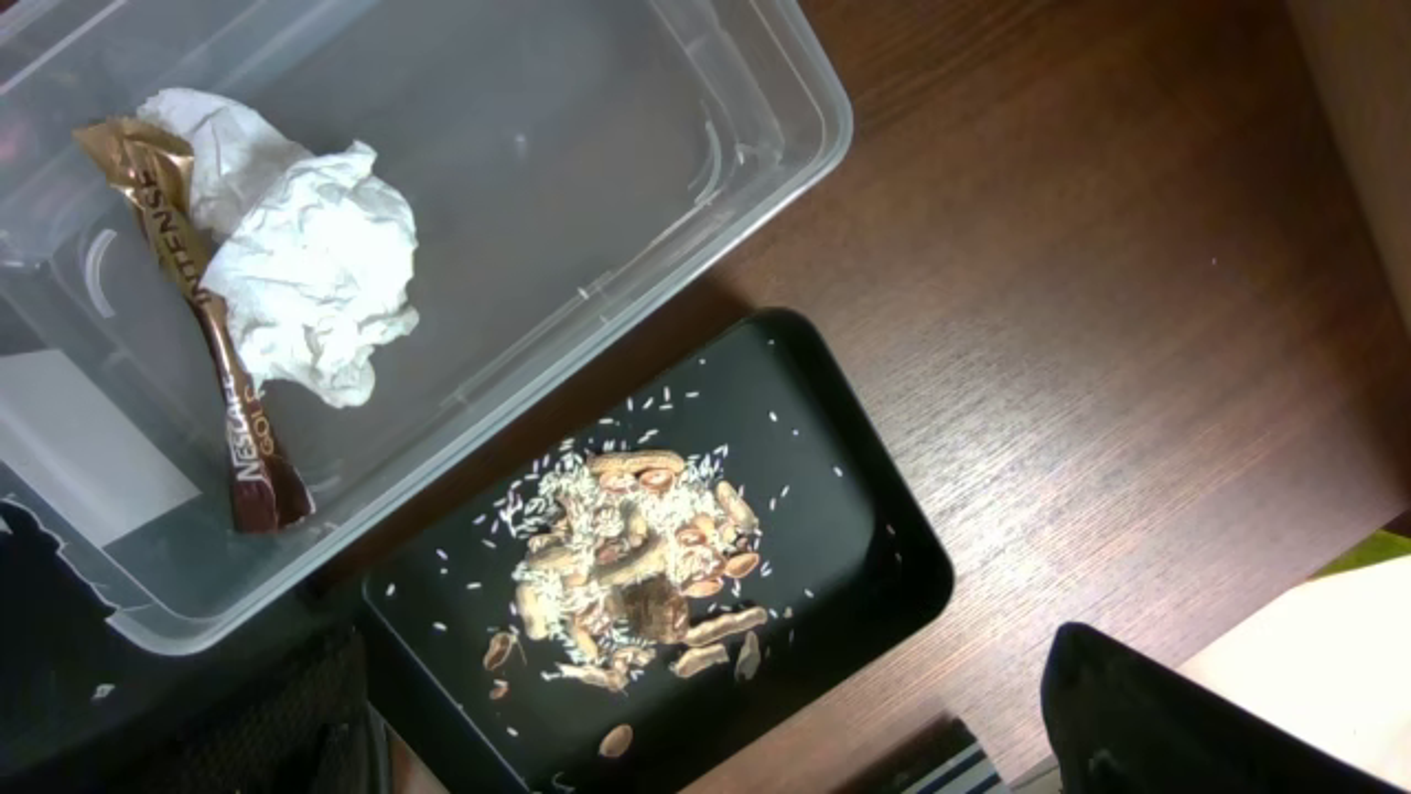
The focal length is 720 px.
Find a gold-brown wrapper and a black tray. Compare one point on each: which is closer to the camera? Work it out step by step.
Gold-brown wrapper: pixel (139, 155), depth ≈ 27.0 cm
Black tray: pixel (849, 548), depth ≈ 39.8 cm
Comparison: 27.0 < 39.8
Closer: gold-brown wrapper
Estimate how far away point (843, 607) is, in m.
0.403
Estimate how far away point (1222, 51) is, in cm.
39.1
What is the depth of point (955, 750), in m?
0.424
